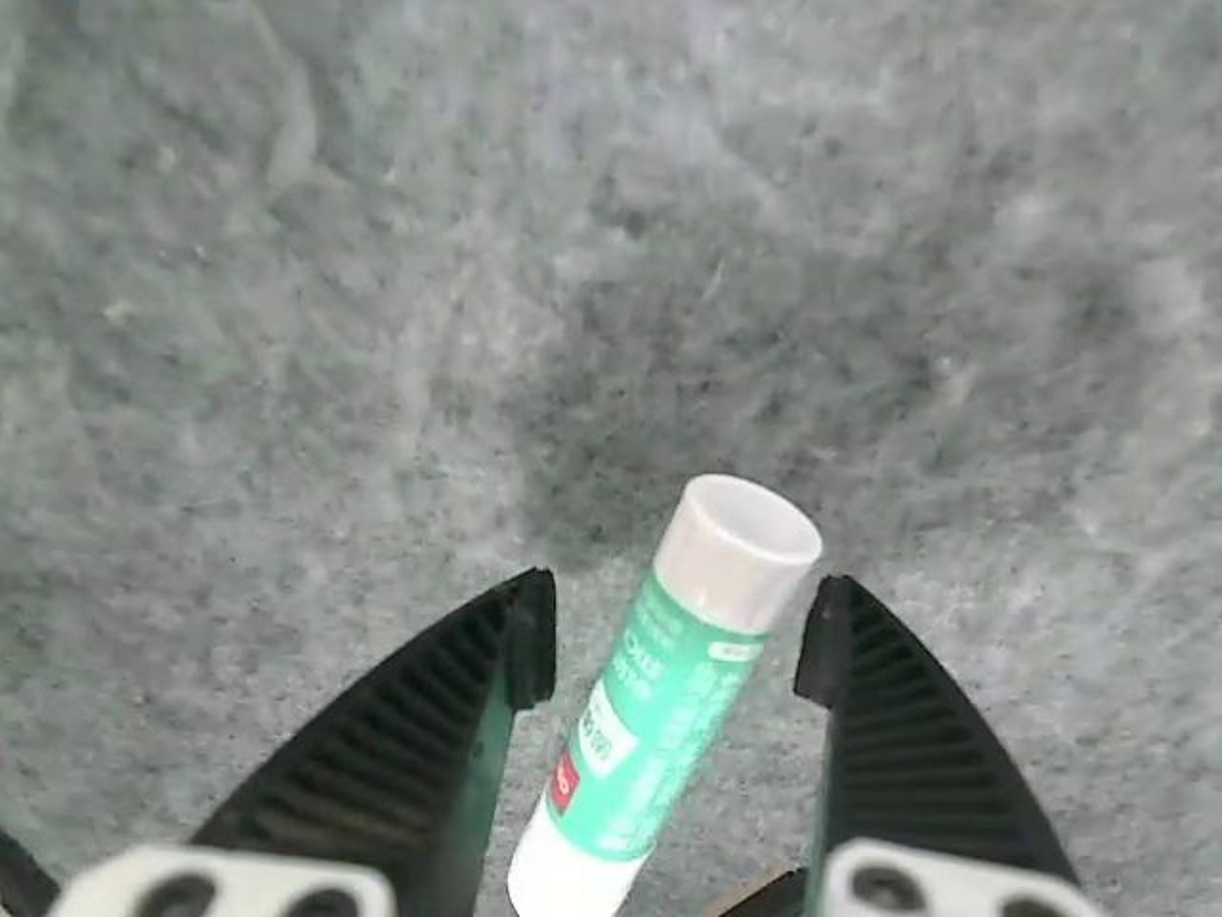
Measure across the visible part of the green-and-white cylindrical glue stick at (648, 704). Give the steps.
Real span ≈ 1.7 cm
Edge pixels: (596, 680), (712, 735)
Span in pixels = √((712 − 596)² + (735 − 680)²) = 128 px
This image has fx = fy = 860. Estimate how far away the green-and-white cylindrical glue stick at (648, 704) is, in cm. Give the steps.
Distance from the camera = focal length × real span / span in pixels = 860 × 1.7 / 128 = 11.4 cm
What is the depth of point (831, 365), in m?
0.116
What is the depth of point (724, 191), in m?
0.106
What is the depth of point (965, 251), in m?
0.110
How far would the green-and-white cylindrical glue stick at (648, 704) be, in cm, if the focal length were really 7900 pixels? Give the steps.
Distance from the camera = focal length × real span / span in pixels = 7900 × 1.7 / 128 = 104.9 cm
